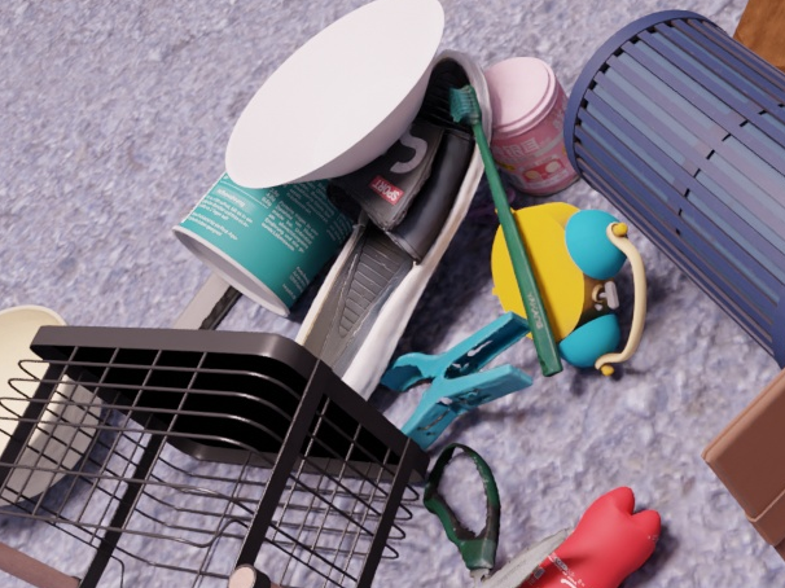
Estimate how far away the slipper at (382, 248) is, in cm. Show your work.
Edges: (471, 58), (316, 357)
Physical size parallel to the image plane ≈ 22.0 cm
Size in pixels = √((471 - 316)² + (357 - 58)²) = 337 px
Focal length ≈ 1190 px
Depth = focal length × physical size / size in pixels = 1190 × 22.0 / 337 = 77.7 cm
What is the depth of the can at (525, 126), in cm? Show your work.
Edges: (518, 56), (539, 195)
Physical size parallel to the image plane ≈ 9.7 cm
Size in pixels = √((539 - 518)² + (195 - 56)²) = 141 px
Depth = focal length × physical size / size in pixels = 1190 × 9.7 / 141 = 81.9 cm
